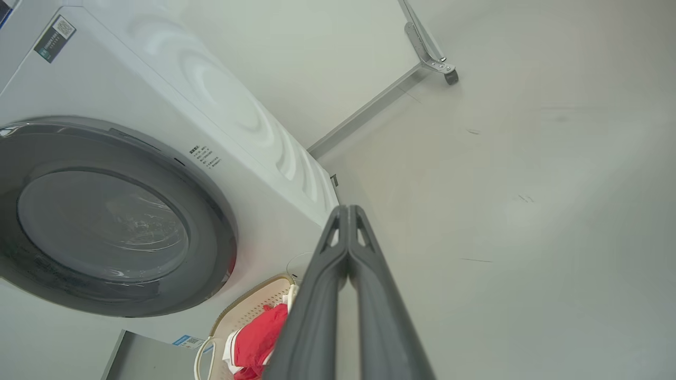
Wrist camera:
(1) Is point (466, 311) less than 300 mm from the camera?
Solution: no
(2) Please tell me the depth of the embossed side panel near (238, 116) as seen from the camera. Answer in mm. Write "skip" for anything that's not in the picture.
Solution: 613 mm
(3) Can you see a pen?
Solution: no
